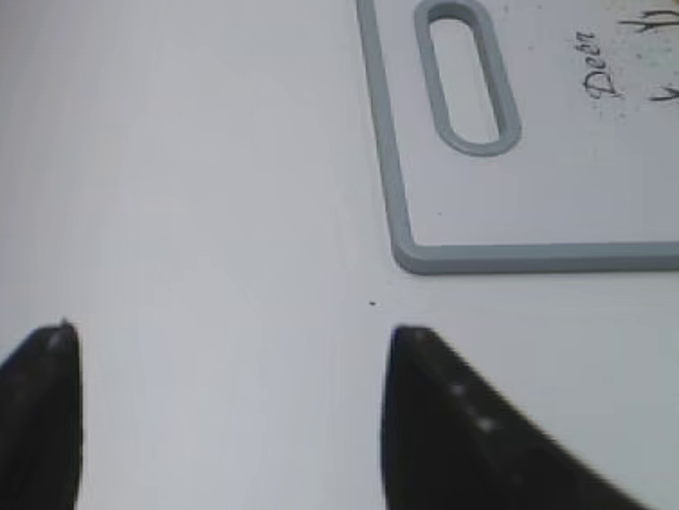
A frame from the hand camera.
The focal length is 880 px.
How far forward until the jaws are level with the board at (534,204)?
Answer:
Around 265 mm to go.
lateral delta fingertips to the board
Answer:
Maybe 139 mm to the right.
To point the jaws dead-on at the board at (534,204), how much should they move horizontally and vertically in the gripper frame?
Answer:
It's 139 mm to the right and 87 mm down in the gripper's frame.
